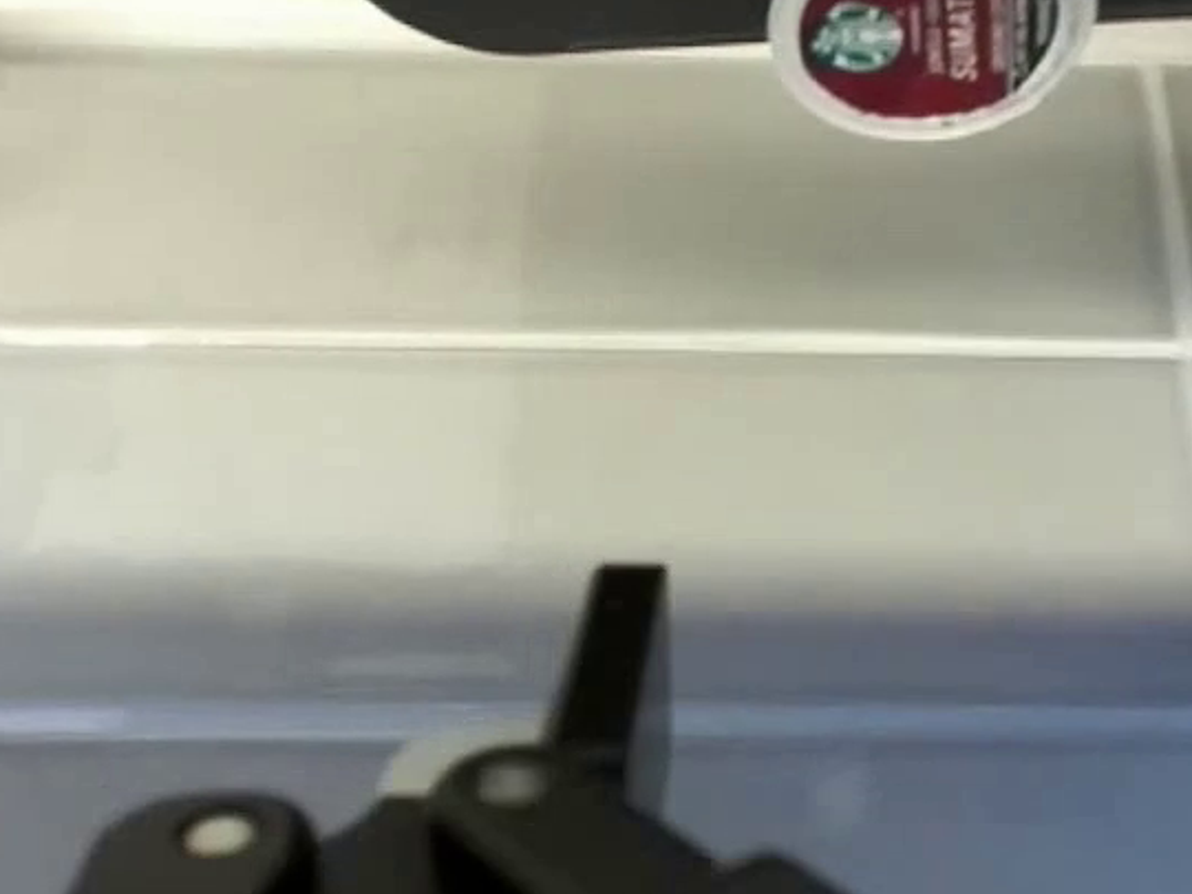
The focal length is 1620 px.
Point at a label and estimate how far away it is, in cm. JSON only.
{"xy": [932, 7], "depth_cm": 24.3}
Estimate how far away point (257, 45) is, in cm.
45.7
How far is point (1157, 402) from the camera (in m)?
0.422
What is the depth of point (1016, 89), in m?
0.258
